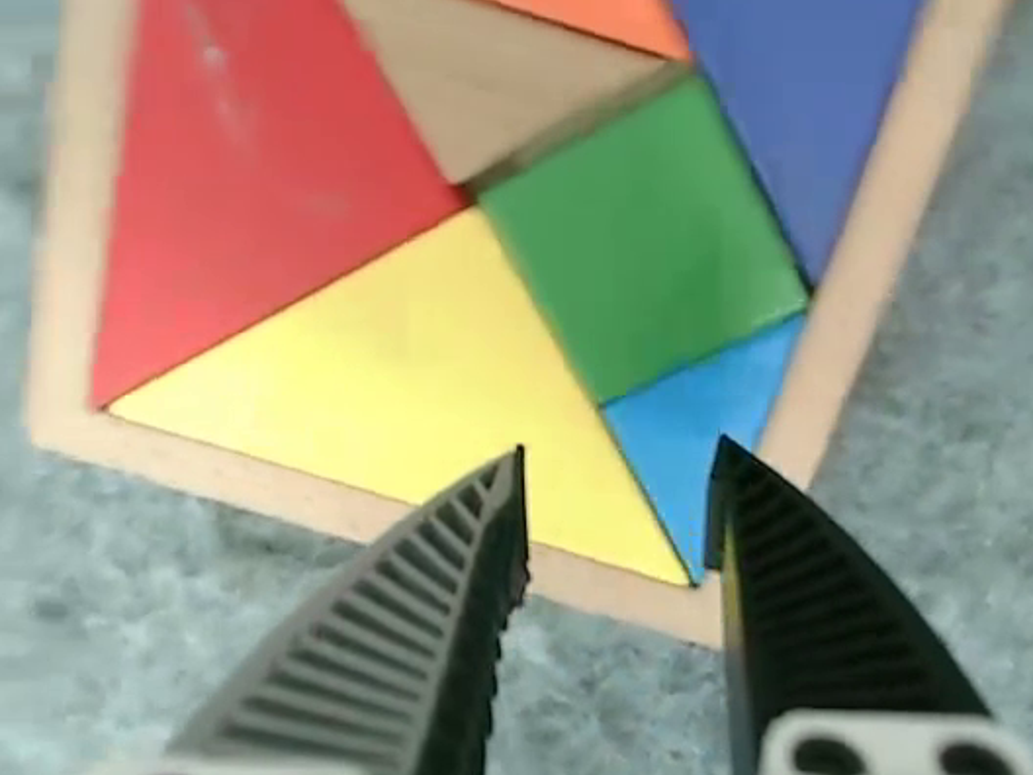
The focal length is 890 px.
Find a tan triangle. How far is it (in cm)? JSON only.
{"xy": [480, 79], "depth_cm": 11.8}
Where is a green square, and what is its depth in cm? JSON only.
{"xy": [646, 237], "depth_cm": 12.3}
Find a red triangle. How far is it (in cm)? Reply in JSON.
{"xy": [235, 149], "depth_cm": 12.5}
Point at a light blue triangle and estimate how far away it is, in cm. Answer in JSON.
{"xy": [697, 433], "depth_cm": 13.5}
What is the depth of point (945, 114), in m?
0.11
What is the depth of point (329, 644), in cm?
8.8
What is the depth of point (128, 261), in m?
0.13
